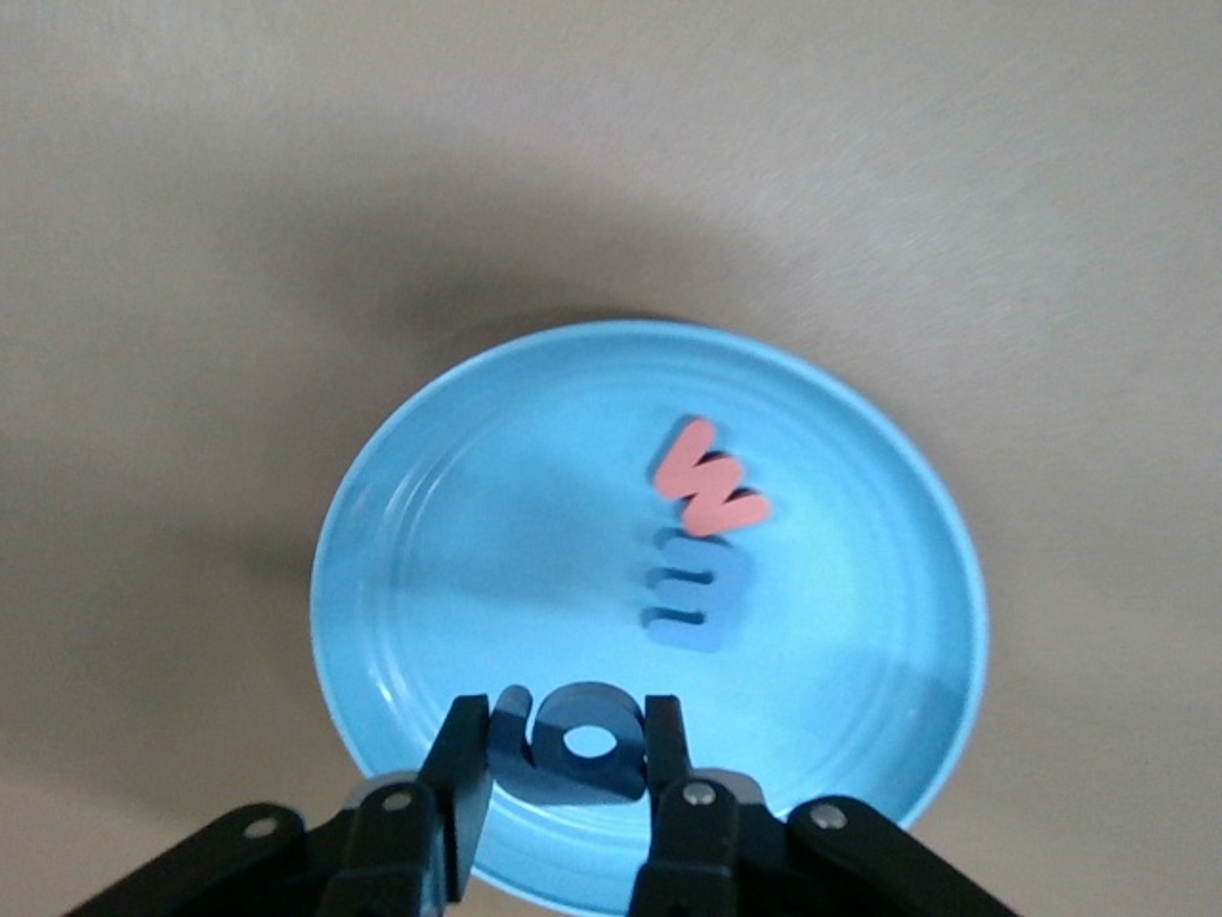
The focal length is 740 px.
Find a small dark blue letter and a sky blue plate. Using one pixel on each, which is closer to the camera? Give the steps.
Small dark blue letter: pixel (571, 774), depth ≈ 14.3 cm
Sky blue plate: pixel (459, 537), depth ≈ 23.0 cm
Compare the depths: 14.3 < 23.0
Closer: small dark blue letter
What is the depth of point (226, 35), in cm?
20.2
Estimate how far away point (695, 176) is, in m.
0.20
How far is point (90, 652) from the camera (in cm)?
26.4
